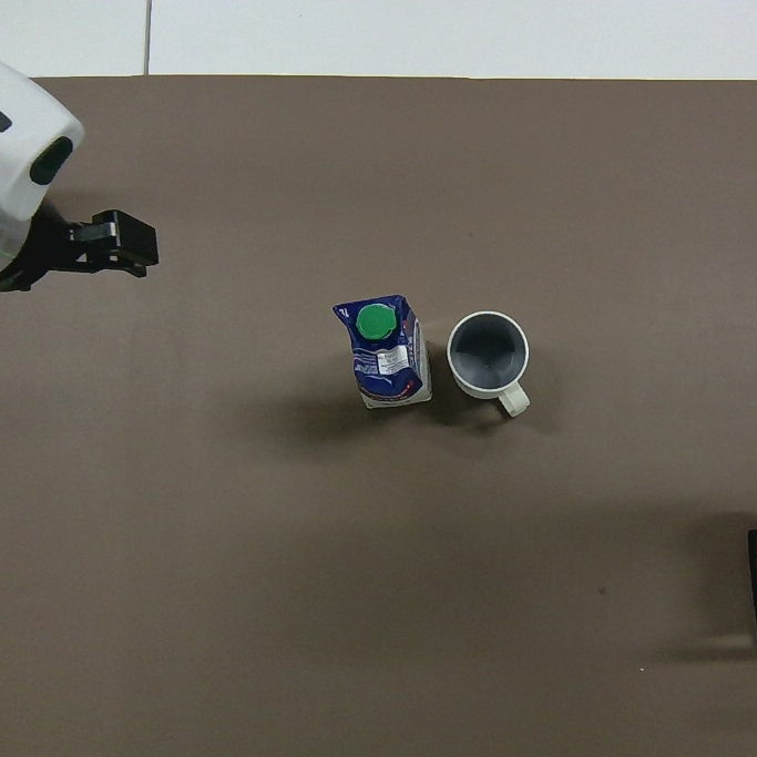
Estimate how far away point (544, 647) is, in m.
0.83
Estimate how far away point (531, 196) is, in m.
0.88
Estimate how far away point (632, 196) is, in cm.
88.3
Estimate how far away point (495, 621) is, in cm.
83.3
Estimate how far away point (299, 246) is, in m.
0.88
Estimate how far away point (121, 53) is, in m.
0.90
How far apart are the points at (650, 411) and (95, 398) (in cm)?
62.1
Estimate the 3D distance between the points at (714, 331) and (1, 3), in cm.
93.9
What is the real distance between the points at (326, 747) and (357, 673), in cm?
8.4
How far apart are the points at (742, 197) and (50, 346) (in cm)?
80.9
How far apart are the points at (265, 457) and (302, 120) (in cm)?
39.6
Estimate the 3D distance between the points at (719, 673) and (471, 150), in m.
0.65
